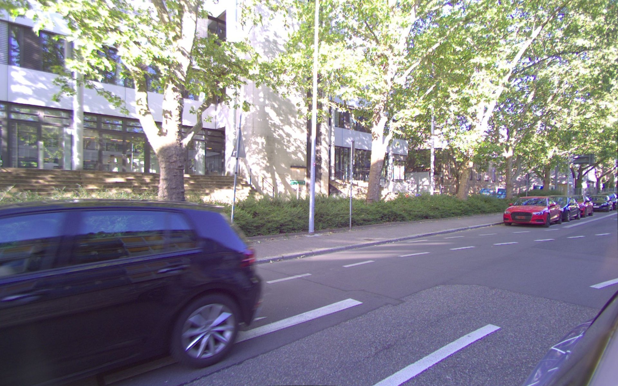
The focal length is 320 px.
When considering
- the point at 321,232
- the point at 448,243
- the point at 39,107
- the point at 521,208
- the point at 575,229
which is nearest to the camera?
the point at 448,243

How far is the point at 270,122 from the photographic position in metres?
19.3

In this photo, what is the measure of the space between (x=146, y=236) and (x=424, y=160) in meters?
42.2

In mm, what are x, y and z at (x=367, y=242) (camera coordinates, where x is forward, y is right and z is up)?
(9584, 1889, -1523)

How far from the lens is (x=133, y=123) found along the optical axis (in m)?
23.2

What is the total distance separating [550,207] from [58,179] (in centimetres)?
2121

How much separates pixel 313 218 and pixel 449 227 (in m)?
6.30

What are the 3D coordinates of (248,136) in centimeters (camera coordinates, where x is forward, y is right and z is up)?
(1911, -338, 301)

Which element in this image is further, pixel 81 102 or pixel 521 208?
pixel 521 208

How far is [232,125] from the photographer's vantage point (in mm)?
18748

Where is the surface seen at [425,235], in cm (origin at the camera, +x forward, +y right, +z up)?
(1161, 439, -162)

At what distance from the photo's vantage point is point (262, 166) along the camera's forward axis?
62.7 ft

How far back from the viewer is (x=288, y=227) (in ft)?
33.6

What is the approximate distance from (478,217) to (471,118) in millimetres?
6110

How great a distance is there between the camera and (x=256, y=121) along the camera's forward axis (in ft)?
62.5

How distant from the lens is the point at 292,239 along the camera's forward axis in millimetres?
9544

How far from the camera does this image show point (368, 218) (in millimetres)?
12797

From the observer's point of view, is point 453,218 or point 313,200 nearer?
point 313,200

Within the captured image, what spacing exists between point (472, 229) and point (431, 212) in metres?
2.56

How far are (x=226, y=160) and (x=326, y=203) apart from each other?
10268 millimetres

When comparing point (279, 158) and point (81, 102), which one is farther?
point (279, 158)

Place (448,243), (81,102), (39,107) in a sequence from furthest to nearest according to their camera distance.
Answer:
(39,107), (81,102), (448,243)

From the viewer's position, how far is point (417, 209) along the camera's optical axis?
1543 cm
